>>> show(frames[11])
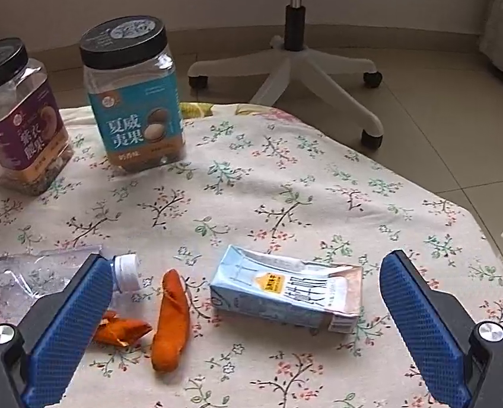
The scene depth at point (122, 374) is two hundred fifty-eight millimetres.
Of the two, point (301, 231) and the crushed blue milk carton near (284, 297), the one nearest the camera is the crushed blue milk carton near (284, 297).
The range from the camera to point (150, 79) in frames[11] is three hundred thirty-one millimetres.
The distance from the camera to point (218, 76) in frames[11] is nine hundred sixty-six millimetres.
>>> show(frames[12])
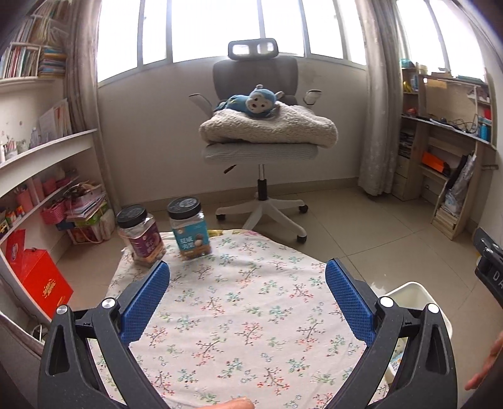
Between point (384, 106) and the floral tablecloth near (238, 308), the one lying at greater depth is point (384, 106).
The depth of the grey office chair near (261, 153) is seven hundred one millimetres.
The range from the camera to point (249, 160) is seven hundred seventeen millimetres.
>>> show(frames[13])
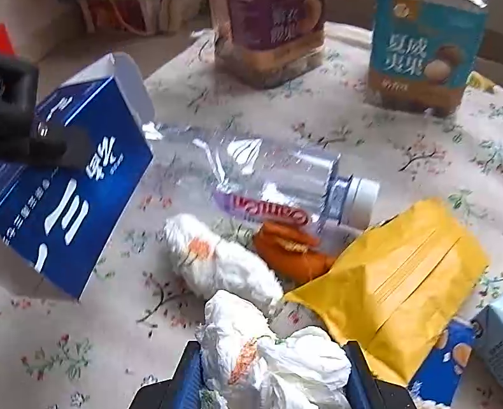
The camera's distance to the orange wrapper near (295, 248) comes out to two hundred twenty-eight millimetres.
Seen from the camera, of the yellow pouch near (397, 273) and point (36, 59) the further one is point (36, 59).
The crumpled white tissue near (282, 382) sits ninety-six millimetres from the camera.
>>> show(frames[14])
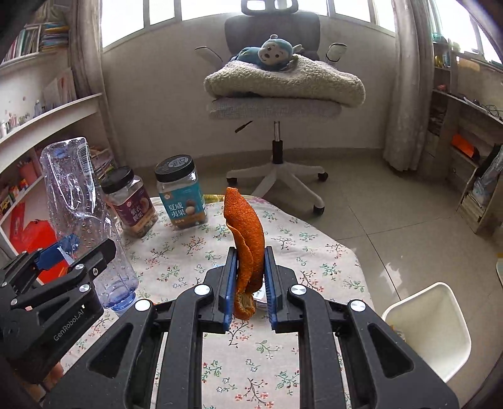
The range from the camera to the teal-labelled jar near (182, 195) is four hundred five millimetres.
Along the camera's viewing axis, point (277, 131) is eight hundred thirty-seven millimetres out.
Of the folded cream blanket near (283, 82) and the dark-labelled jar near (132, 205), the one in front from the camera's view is the dark-labelled jar.
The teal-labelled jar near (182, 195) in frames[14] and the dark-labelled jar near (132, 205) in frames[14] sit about one hundred thirty-six millimetres from each other.
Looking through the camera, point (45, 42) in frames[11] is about one thousand sixty-eight millimetres away.
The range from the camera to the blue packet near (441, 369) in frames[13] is one hundred sixty-seven millimetres.
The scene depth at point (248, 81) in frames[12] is nine hundred sixty-four millimetres.
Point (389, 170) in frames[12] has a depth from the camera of one thousand two hundred eleven millimetres.
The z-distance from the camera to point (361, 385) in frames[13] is eighty-eight millimetres.
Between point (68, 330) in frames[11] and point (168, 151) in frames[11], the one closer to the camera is point (68, 330) in frames[11].
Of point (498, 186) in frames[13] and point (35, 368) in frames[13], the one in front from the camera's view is point (35, 368) in frames[13].
